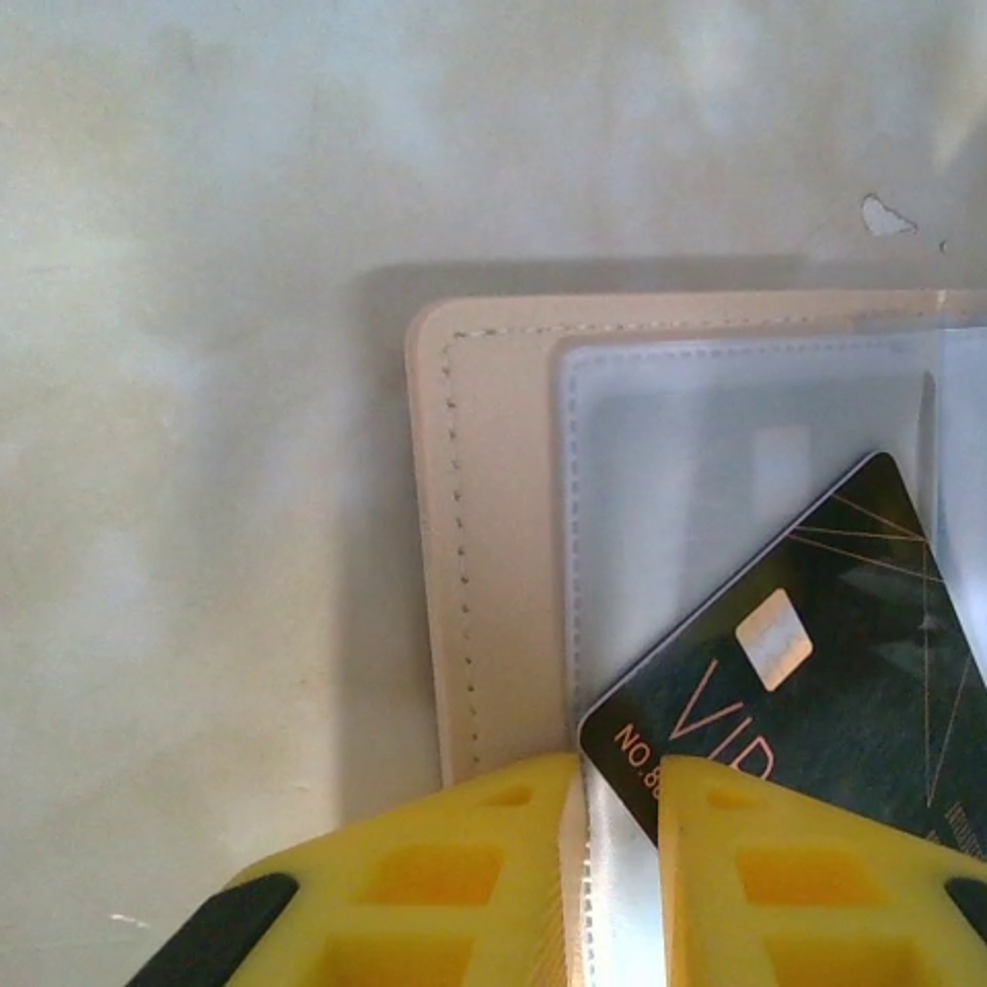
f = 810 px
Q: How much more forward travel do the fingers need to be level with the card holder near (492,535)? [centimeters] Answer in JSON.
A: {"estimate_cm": 0.7}
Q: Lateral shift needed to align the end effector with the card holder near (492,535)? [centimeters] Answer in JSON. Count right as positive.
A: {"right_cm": -1.4}
